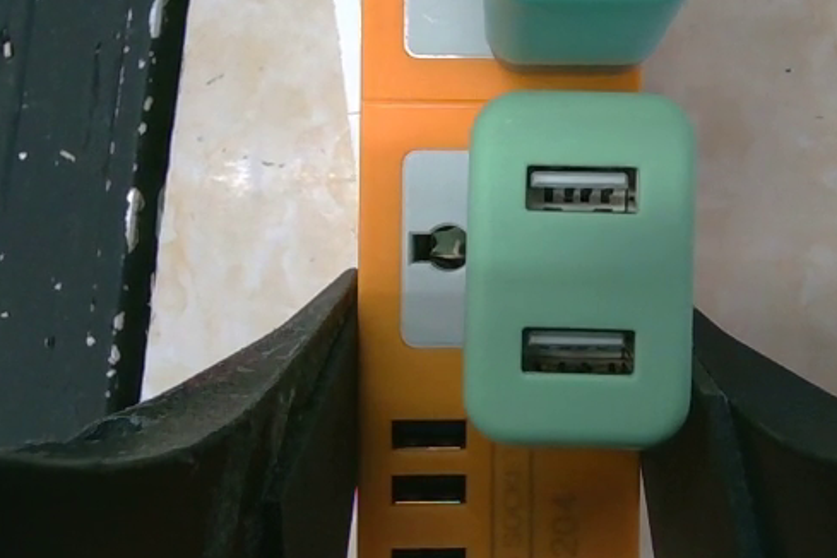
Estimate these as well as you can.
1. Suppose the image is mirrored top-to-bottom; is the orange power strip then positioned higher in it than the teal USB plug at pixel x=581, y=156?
yes
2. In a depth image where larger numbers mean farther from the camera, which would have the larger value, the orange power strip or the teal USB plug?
the orange power strip
